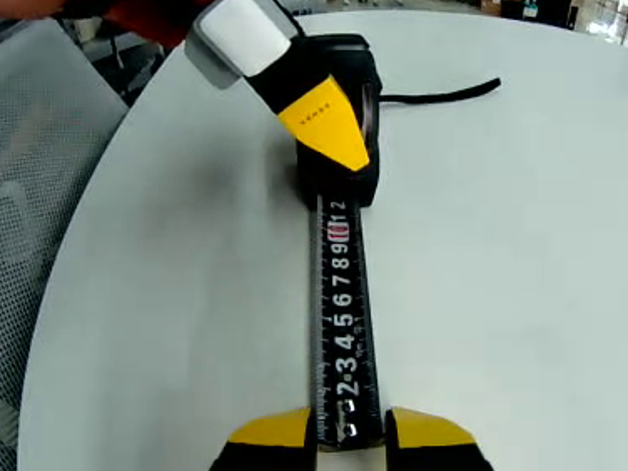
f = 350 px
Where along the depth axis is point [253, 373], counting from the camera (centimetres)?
roughly 14.3 cm
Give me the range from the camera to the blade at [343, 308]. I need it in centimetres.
roughly 14.4 cm
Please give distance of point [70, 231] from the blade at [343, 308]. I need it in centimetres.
roughly 21.0 cm
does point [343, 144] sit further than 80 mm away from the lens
yep
